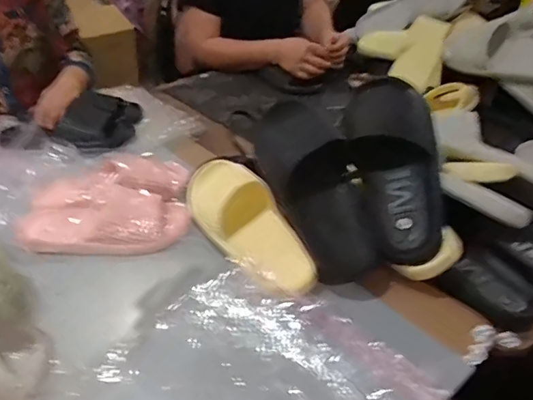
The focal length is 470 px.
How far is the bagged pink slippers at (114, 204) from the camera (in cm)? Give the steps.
Edge pixels: (18, 222), (191, 222)
True size across the line of sight ~ 26.4 cm
Size in pixels = 191 - 18 = 173 px
Depth = focal length * true size / size in pixels = 470 * 26.4 / 173 = 71.7 cm
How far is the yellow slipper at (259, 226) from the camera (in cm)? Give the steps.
Edge pixels: (196, 169), (313, 287)
True size across the line of sight ~ 22.6 cm
Size in pixels = sqrt((313 - 196)**2 + (287 - 169)**2) = 166 px
Depth = focal length * true size / size in pixels = 470 * 22.6 / 166 = 64.0 cm
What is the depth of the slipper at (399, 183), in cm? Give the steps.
Edge pixels: (375, 80), (426, 262)
True size across the line of sight ~ 25.0 cm
Size in pixels = sqrt((426 - 375)**2 + (262 - 80)**2) = 189 px
Depth = focal length * true size / size in pixels = 470 * 25.0 / 189 = 62.2 cm
